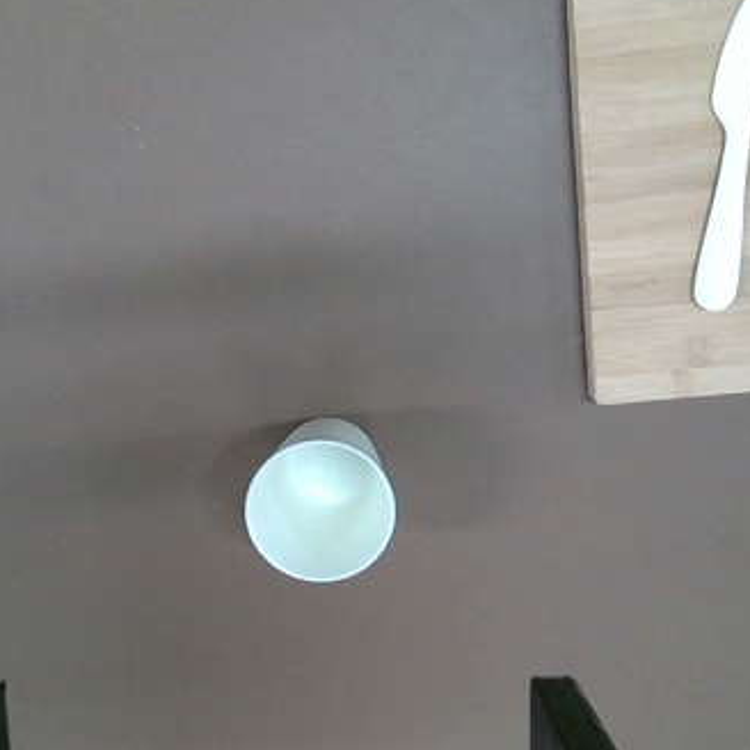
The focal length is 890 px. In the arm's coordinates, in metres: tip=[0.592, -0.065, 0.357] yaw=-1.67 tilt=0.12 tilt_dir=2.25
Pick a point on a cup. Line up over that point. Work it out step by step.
Cup: pixel (318, 499)
Spot straight below the gripper: (355, 351)
Error right in the image ≈ -0.020 m
Error up in the image ≈ -0.079 m
Image right, in the arm's axes = (cos(yaw), sin(yaw)) = (cos(-1.67), sin(-1.67)) = (-0.099, -0.995)
Image up, in the arm's axes = (-sin(yaw), cos(yaw)) = (0.995, -0.099)
Move = error right × image right + error up × image up = -0.020 × (-0.099, -0.995) + (-0.079) × (0.995, -0.099) = (-0.077, 0.028) m
Target = tip + move = (0.592, -0.065) + (-0.077, 0.028) = (0.515, -0.037) m
Distance to move = √((-0.077)² + 0.028²) = 0.082 m
Already lined up (within 0.02 m)? 0.082 ≥ 0.02, so no
